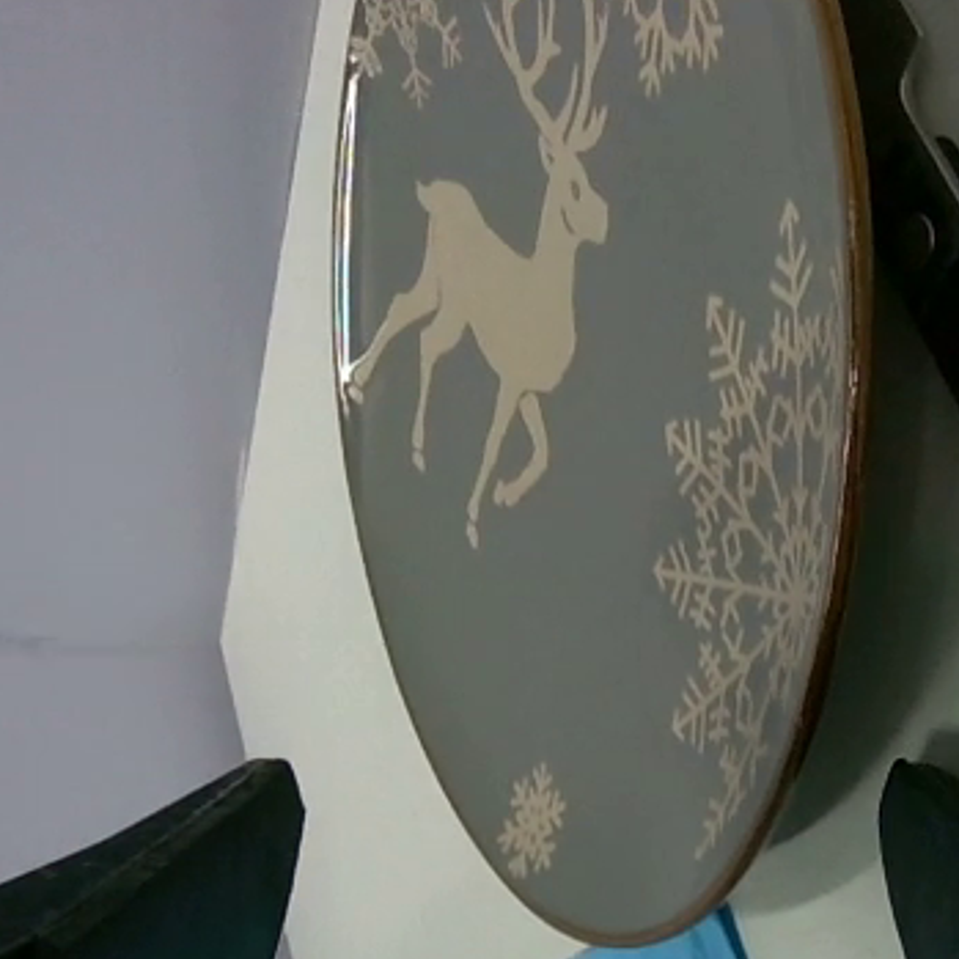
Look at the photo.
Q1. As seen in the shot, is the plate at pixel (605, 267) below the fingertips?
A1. no

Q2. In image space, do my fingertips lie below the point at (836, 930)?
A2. no

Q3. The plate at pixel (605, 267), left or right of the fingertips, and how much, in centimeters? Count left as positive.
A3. -0.3

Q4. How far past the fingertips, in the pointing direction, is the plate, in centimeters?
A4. 9.3

